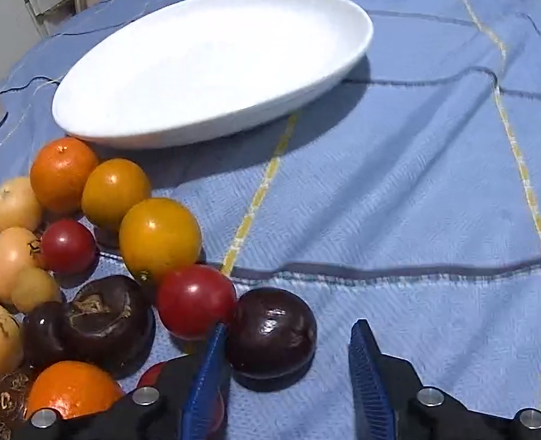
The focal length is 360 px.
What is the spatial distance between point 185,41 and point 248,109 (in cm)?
19.7

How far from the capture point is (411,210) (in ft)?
0.531

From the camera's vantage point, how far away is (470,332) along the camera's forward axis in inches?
4.70

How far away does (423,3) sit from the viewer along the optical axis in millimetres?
346

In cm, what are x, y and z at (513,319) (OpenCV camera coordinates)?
(10.0, 4.0, 11.6)

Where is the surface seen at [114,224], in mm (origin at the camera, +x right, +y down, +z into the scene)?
(-78, 2, 165)

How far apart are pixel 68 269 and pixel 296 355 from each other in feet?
0.398

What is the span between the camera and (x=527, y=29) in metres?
0.275

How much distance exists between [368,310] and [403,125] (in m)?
0.118

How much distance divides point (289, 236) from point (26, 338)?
0.430 feet

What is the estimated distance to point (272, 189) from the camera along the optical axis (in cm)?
18.5

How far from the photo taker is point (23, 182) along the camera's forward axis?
0.184 meters

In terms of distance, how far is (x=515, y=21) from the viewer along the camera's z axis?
11.07 inches

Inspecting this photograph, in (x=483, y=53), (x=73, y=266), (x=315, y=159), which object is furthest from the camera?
(x=483, y=53)

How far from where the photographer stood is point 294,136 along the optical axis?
20.8 centimetres

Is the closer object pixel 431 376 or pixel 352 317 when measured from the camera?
pixel 431 376

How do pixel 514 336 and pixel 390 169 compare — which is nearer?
pixel 514 336

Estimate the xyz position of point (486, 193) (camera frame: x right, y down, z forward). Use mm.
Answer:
(113, -16, 162)

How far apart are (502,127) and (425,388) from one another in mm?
195

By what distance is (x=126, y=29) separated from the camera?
0.306 meters

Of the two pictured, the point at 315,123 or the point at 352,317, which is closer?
the point at 352,317

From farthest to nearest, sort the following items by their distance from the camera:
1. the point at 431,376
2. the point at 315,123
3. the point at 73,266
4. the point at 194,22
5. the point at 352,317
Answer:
the point at 194,22
the point at 315,123
the point at 73,266
the point at 352,317
the point at 431,376

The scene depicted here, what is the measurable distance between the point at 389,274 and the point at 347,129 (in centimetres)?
9.9
